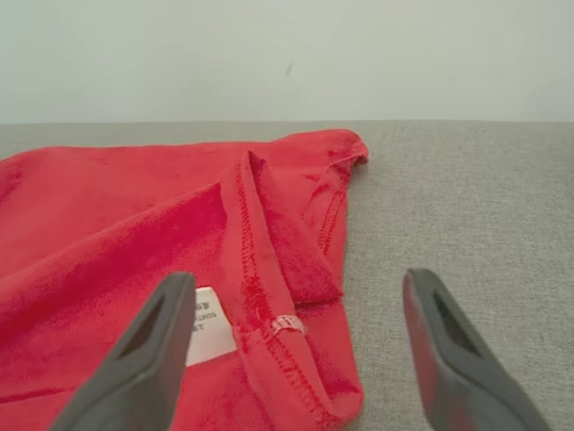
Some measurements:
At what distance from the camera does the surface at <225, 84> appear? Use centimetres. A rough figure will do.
63 cm
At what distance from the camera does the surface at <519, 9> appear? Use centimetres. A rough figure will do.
53 cm
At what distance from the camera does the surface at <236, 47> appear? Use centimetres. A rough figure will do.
61 cm
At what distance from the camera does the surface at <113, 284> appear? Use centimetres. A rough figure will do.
23 cm
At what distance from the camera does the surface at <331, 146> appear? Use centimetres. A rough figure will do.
34 cm
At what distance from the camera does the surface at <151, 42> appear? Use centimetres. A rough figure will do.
62 cm
